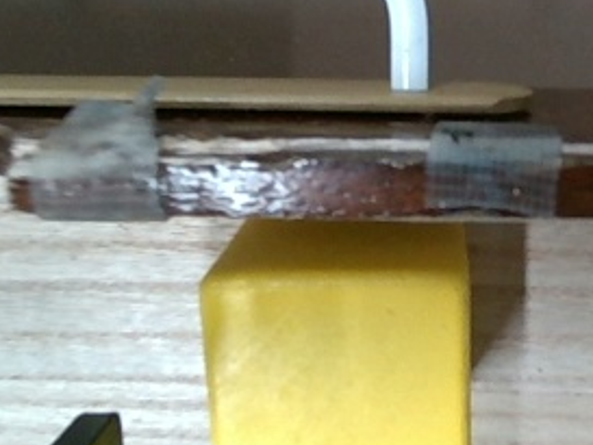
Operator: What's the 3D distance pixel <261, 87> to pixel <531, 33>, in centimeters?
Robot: 16.6 cm.
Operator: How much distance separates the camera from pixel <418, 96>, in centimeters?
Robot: 15.5 cm.
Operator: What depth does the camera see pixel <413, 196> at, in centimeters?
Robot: 13.1 cm.
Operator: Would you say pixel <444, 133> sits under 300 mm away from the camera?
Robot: Yes.
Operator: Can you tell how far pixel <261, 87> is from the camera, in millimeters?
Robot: 163 mm.
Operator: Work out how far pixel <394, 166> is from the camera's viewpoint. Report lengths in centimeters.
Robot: 13.0 cm.
